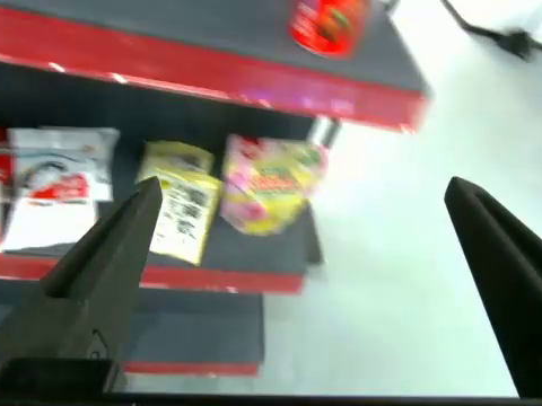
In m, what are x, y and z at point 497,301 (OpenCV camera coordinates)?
(0.059, 0.026, 0.096)

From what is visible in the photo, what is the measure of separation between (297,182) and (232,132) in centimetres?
23.8

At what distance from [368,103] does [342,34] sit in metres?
0.07

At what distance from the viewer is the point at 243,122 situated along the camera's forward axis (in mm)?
795

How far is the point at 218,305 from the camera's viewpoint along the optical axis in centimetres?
104.9

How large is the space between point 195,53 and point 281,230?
48.4 centimetres

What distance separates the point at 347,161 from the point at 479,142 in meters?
0.97

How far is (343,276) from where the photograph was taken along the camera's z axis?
1.39m

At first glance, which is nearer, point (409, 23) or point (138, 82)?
point (138, 82)

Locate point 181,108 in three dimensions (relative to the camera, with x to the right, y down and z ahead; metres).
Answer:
(-0.182, -0.191, 0.757)

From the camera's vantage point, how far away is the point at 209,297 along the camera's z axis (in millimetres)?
1057

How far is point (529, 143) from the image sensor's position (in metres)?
2.33

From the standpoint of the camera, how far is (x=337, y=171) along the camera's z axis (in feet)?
5.64

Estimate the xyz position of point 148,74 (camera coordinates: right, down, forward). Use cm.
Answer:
(-10.8, -11.3, 32.8)

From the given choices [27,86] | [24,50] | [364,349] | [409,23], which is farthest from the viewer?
[409,23]

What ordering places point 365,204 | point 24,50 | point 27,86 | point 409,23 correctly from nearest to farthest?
point 24,50, point 27,86, point 365,204, point 409,23

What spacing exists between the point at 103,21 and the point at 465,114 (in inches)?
97.46

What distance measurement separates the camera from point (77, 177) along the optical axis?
2.171ft

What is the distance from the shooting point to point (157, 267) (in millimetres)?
650

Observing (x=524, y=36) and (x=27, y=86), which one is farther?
(x=524, y=36)

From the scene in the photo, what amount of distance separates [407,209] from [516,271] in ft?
5.59

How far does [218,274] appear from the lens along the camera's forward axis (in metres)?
0.67

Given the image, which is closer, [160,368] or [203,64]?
[203,64]
